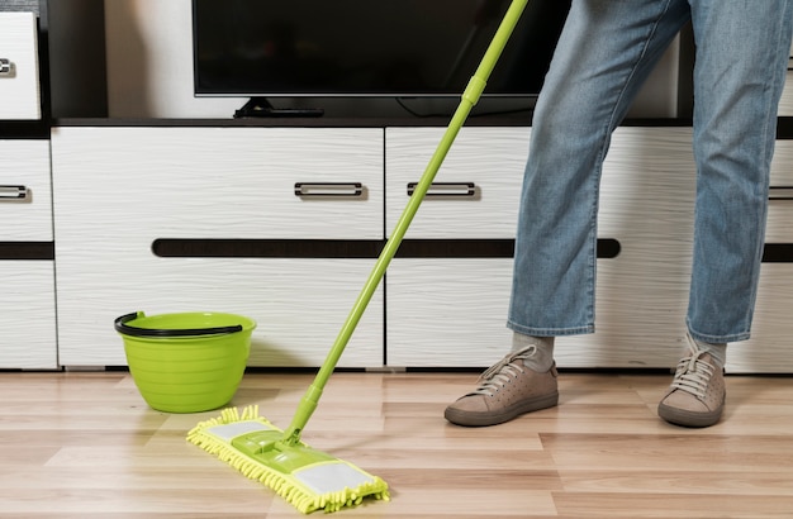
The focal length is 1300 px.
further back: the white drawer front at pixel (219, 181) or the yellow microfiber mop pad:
The white drawer front.
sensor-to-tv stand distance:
3.32 m.
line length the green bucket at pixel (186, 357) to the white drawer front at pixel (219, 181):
0.53 m.
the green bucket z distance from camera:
2.85 m.
